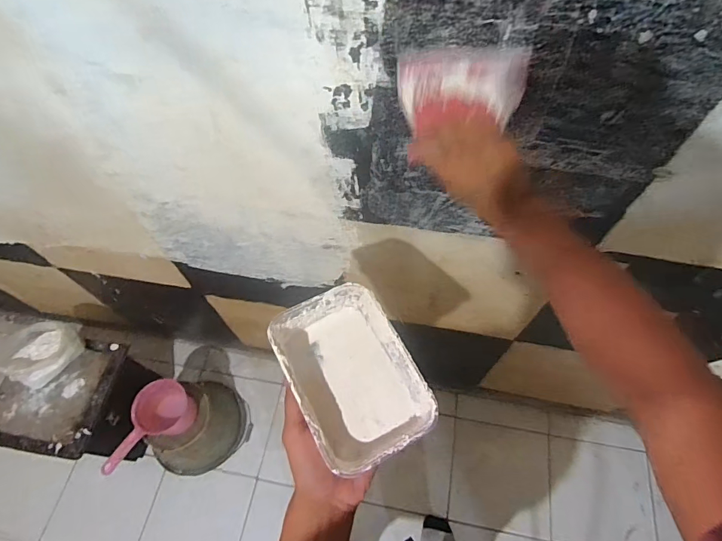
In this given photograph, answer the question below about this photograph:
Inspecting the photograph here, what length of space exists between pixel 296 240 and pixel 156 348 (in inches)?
40.49

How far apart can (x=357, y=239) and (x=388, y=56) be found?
0.353 meters

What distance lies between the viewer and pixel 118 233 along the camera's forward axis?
92.4 centimetres

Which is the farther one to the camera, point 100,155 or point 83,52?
point 100,155

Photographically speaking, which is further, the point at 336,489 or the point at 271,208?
the point at 271,208

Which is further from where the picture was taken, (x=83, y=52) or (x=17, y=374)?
(x=17, y=374)

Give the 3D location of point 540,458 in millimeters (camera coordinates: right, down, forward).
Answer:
(580, 607, 1366)

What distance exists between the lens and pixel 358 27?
406 millimetres

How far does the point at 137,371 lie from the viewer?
4.258ft

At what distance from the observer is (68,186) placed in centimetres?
78.6

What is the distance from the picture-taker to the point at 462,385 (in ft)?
4.632

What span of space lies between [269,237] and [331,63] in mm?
410

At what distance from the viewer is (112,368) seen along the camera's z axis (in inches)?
45.22

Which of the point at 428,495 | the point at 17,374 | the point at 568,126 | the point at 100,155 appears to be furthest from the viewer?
the point at 428,495

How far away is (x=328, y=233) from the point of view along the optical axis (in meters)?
0.741

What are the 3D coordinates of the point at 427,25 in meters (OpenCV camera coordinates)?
(0.062, -0.229, 0.395)

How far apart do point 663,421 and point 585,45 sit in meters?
0.327

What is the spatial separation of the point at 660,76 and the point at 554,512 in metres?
1.333

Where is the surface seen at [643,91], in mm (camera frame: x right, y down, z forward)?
(275, -175, 412)

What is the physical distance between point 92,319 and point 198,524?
0.872m

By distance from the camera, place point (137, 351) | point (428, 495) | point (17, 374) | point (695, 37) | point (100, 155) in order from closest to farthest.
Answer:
point (695, 37)
point (100, 155)
point (17, 374)
point (428, 495)
point (137, 351)

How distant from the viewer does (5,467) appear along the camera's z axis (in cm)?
148.2

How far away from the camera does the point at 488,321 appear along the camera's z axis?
2.943ft
